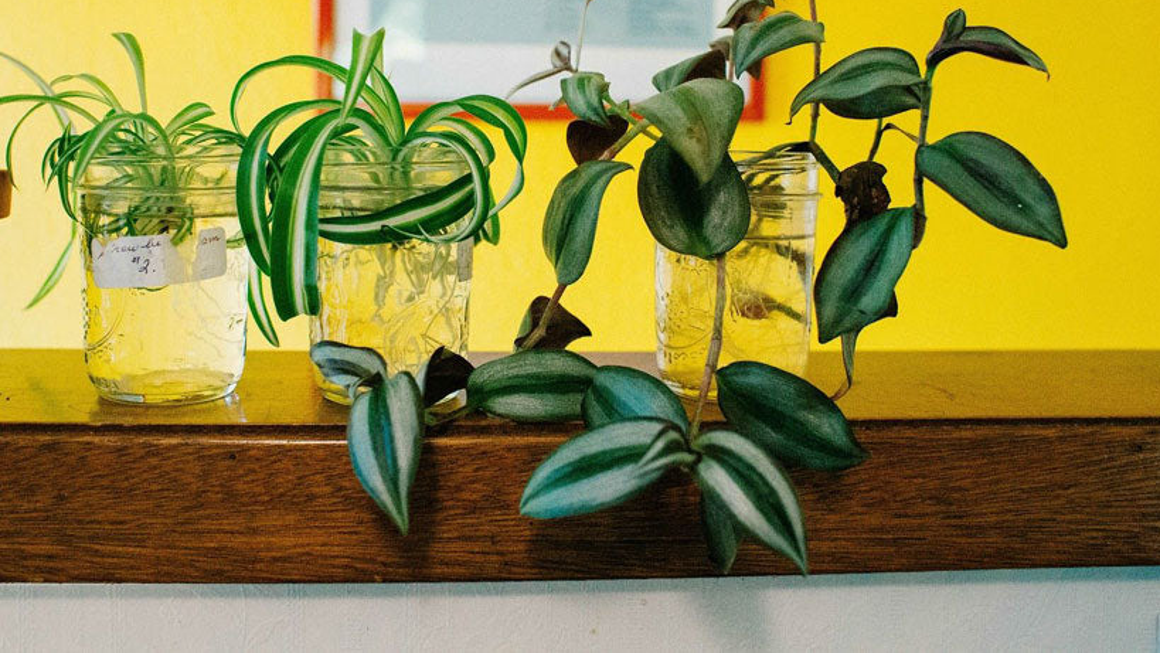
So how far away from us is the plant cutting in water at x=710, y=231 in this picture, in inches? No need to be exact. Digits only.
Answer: 21
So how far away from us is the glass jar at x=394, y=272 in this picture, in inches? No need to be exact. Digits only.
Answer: 25
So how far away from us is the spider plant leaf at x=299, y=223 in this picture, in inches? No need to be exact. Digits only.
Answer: 21
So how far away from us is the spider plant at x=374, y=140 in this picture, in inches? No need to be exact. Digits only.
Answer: 24
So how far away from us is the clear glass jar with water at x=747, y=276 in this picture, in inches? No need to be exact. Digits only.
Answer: 25
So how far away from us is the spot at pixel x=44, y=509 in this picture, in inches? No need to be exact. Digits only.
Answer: 22
